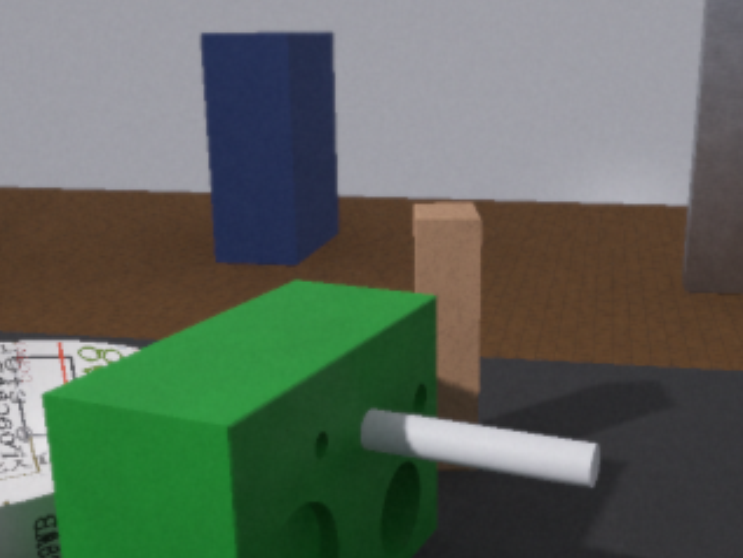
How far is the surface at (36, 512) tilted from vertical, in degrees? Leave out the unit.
7
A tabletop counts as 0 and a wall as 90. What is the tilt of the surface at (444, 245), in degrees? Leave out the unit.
90
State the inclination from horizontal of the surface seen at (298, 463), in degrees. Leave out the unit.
90
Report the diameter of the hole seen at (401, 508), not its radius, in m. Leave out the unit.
0.028
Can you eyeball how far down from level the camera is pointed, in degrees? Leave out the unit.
14
